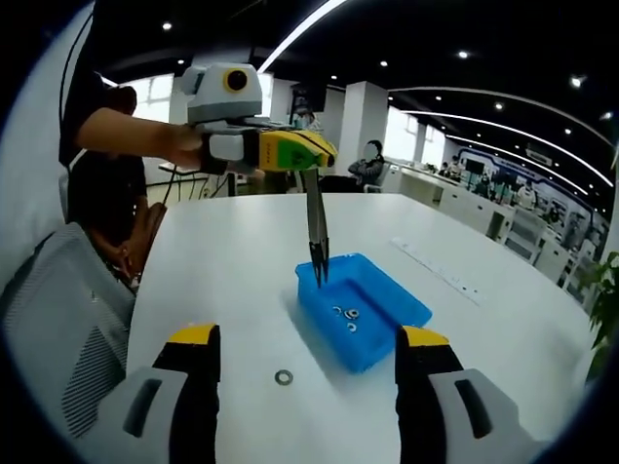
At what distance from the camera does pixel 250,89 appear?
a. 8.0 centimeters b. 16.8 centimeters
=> b.
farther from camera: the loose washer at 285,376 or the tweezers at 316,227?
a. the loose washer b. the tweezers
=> a.
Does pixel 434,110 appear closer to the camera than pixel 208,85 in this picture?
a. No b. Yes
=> a.
